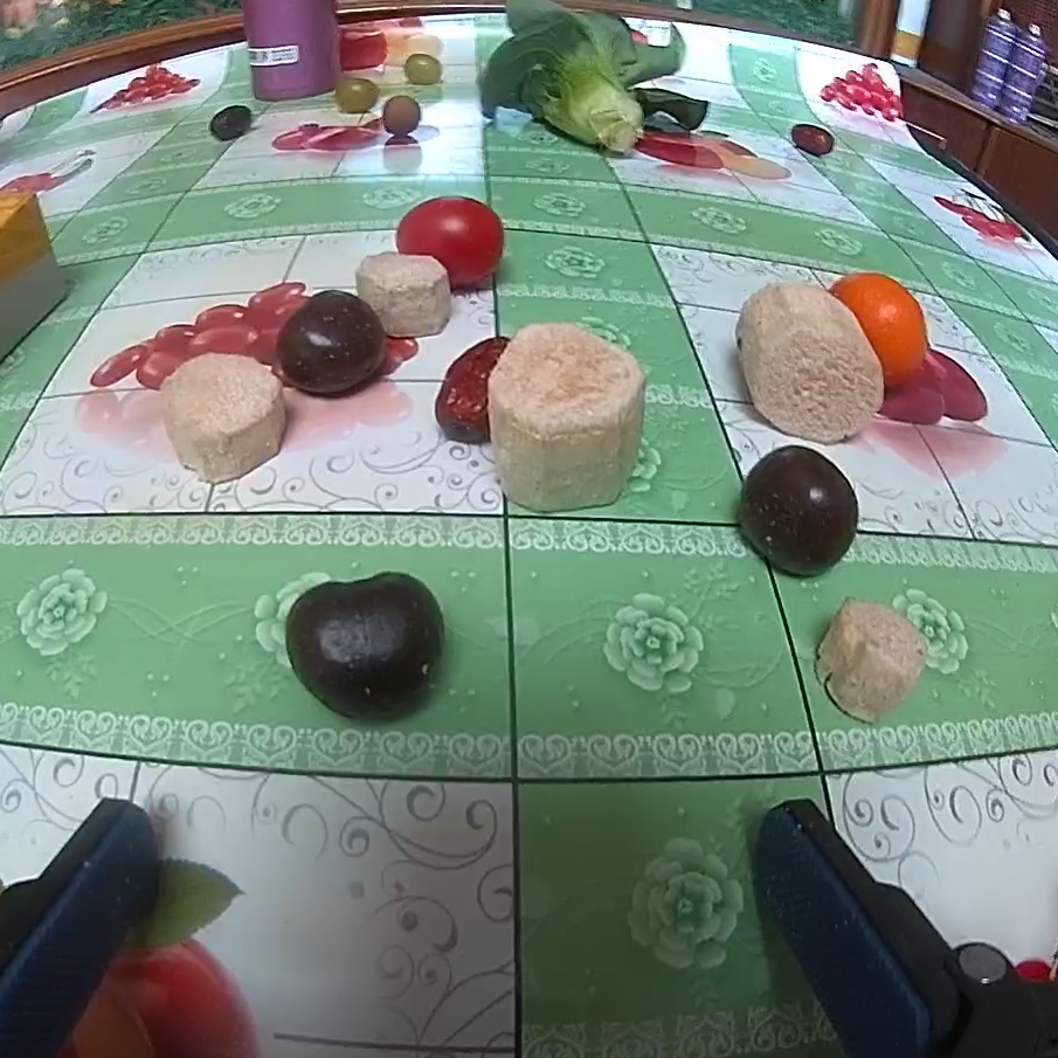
If the image is cropped to the columns between its right edge and the leafy green vegetable at column 581, row 81's center, is the tilted foam block at column 810, row 359's center inside the crop? yes
If a radar at the camera scanned the scene, which of the red tomato at column 450, row 241 or the dark plum at column 365, row 643 would give the shorter echo delay? the dark plum
Mirror the photo across its vertical centre line. From the dark plum at column 365, row 643, which way is the biggest foam block at column 565, row 431 now, right or left? left
Is it false that the dark plum at column 365, row 643 sits right of the photo's centre? yes
If the wrist rolled 180 degrees so the camera is upside down, would the tilted foam block at column 810, row 359 show up to the left or right of the red tomato at column 450, row 241? left
Which fits the blank to make this true, farther from or closer to: 'the leafy green vegetable at column 581, row 81 is ___ the camera than the red tomato at column 450, row 241'? farther from
